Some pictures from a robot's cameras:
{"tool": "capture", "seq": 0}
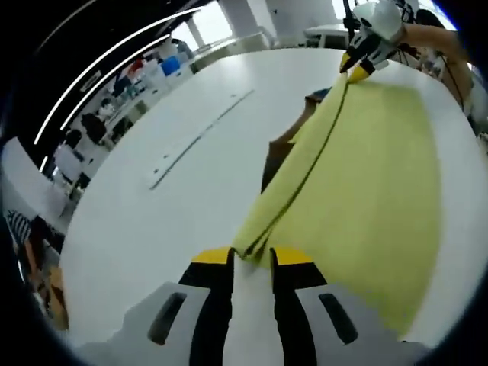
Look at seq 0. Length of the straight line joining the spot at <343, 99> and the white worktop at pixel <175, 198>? 299 millimetres
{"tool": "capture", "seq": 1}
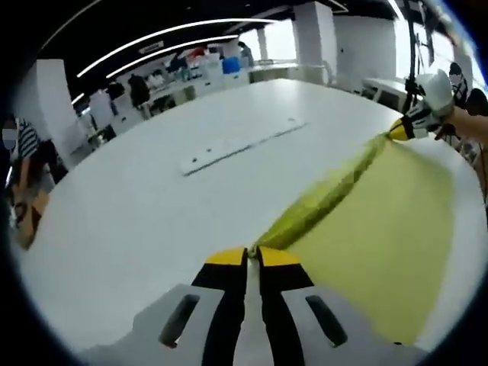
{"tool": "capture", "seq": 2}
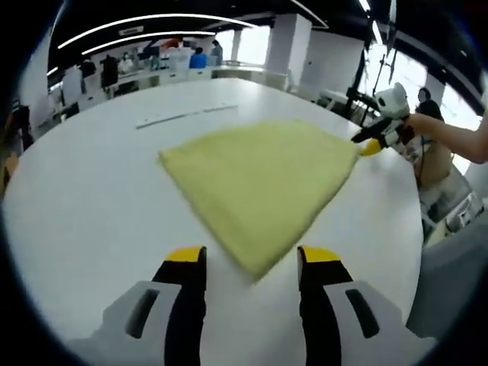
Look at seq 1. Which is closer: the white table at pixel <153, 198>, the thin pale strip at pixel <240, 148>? the white table
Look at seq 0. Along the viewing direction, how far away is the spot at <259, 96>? 287 millimetres
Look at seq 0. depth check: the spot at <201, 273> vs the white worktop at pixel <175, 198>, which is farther the white worktop at pixel <175, 198>
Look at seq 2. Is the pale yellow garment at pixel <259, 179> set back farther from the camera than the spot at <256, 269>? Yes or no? yes
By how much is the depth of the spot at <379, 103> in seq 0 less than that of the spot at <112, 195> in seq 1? 54 millimetres
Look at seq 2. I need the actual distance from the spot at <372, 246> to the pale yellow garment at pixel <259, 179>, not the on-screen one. 177 millimetres
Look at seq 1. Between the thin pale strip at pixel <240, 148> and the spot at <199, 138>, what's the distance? 116 millimetres
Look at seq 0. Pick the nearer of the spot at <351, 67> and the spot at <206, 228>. the spot at <206, 228>
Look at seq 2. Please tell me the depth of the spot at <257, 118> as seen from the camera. 380 millimetres
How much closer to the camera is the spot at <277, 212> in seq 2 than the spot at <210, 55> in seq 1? 1469 millimetres
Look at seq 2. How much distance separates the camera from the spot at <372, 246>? 150 millimetres
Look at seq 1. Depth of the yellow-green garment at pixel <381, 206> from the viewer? 145 millimetres
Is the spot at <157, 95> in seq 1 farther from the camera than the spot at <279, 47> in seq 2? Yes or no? no
